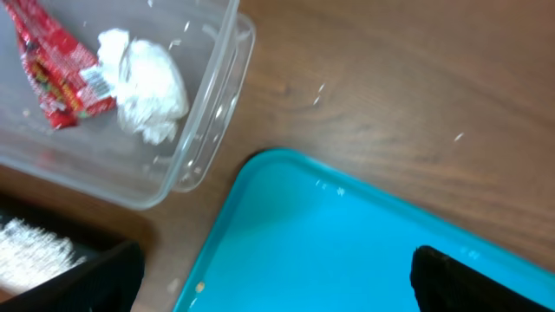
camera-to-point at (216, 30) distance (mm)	286
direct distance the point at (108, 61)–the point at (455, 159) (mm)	363
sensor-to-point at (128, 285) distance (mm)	87
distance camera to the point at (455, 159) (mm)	311
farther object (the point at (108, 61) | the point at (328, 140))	point at (328, 140)
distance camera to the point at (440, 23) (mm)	304
